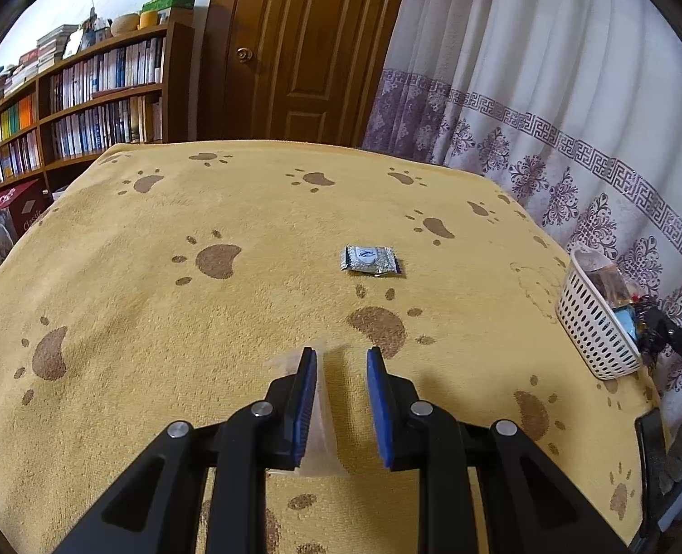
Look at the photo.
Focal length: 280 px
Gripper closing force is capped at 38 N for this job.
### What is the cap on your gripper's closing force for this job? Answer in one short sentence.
My closing force is capped at 38 N.

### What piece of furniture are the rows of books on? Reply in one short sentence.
The rows of books are on a wooden bookcase.

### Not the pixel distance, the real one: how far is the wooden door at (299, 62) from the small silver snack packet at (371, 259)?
119.2 cm

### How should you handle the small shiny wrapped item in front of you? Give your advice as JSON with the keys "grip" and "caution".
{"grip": "close gently across its sides", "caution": "avoid crushing it or tearing the wrapper"}

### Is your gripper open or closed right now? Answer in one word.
Open

